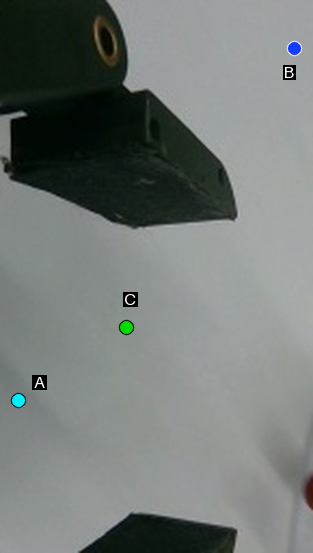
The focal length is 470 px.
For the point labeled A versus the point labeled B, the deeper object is the point labeled B.
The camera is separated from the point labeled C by 17.5 centimeters.
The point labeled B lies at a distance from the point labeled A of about 20.0 centimeters.
